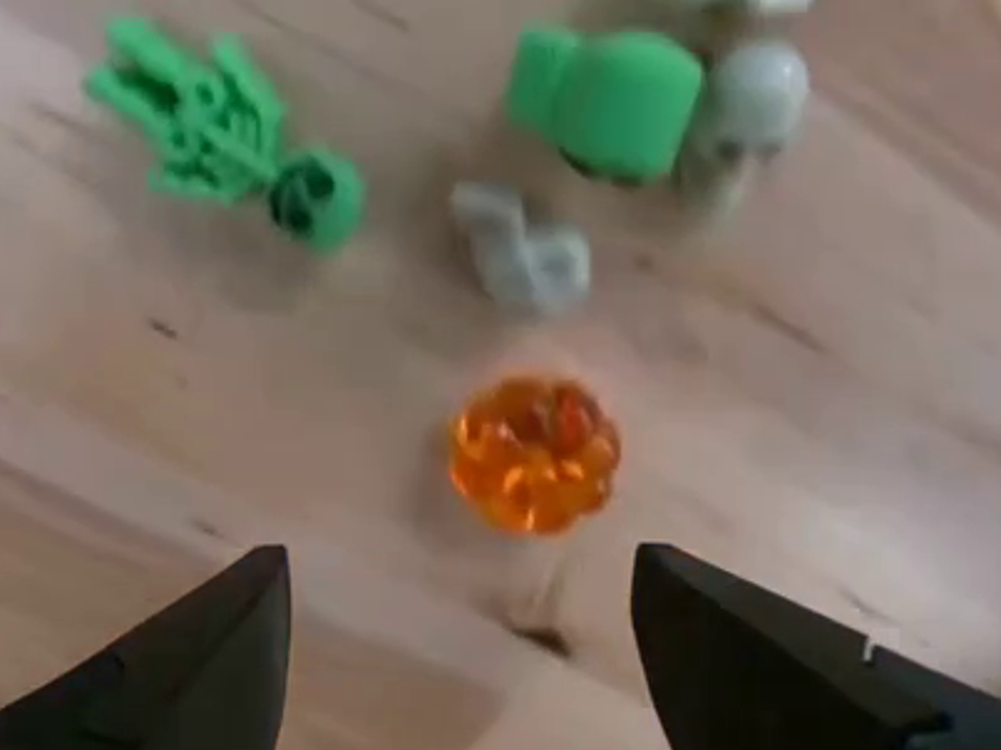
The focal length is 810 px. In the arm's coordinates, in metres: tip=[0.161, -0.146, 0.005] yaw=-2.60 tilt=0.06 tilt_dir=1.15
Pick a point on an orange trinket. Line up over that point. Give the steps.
Orange trinket: at (532, 455)
Spot straight below the gripper: (472, 520)
Offset right in the image ~ 0.007 m
Offset up in the image ~ 0.014 m
Image right, in the arm's axes = (cos(yaw), sin(yaw)) = (cos(-2.60), sin(-2.60)) = (-0.857, -0.516)
Image up, in the arm's axes = (-sin(yaw), cos(yaw)) = (0.516, -0.857)
Move = offset right * image right + offset up * image up = 0.007 * (-0.857, -0.516) + 0.014 * (0.516, -0.857) = (0.001, -0.016) m
Target = tip + move = (0.161, -0.146) + (0.001, -0.016) = (0.162, -0.162) m
Distance to move = sqrt(0.001**2 + (-0.016)**2) = 0.016 m
Lined up to begin with (within 0.02 m)? 0.016 < 0.02, so yes
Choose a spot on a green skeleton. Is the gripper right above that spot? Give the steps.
Green skeleton: at (217, 117)
Spot straight below the gripper: (472, 520)
Offset right in the image ~ -0.033 m
Offset up in the image ~ 0.058 m
Image right, in the arm's axes = (cos(yaw), sin(yaw)) = (cos(-2.60), sin(-2.60)) = (-0.857, -0.516)
Image up, in the arm's axes = (-sin(yaw), cos(yaw)) = (0.516, -0.857)
Move = offset right * image right + offset up * image up = -0.033 * (-0.857, -0.516) + 0.058 * (0.516, -0.857) = (0.058, -0.033) m
Target = tip + move = (0.161, -0.146) + (0.058, -0.033) = (0.219, -0.179) m
Distance to move = sqrt(0.058**2 + (-0.033)**2) = 0.067 m
Lined up (within 0.02 m)? 0.067 >= 0.02, so no
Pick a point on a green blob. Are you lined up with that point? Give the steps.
Green blob: at (602, 90)
Spot straight below the gripper: (472, 520)
Offset right in the image ~ 0.009 m
Offset up in the image ~ 0.061 m
Image right, in the arm's axes = (cos(yaw), sin(yaw)) = (cos(-2.60), sin(-2.60)) = (-0.857, -0.516)
Image up, in the arm's axes = (-sin(yaw), cos(yaw)) = (0.516, -0.857)
Move = offset right * image right + offset up * image up = 0.009 * (-0.857, -0.516) + 0.061 * (0.516, -0.857) = (0.024, -0.057) m
Target = tip + move = (0.161, -0.146) + (0.024, -0.057) = (0.185, -0.203) m
Distance to move = sqrt(0.024**2 + (-0.057)**2) = 0.062 m
Lined up (within 0.02 m)? 0.062 >= 0.02, so no
